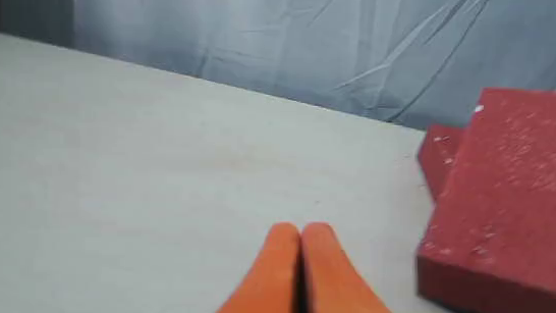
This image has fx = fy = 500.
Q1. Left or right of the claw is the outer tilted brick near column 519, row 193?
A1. right

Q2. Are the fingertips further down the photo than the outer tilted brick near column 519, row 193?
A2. yes

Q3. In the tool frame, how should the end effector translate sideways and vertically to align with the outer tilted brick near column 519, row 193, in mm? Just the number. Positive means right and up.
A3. 182, -121

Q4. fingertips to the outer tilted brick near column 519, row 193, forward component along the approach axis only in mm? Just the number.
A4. 266

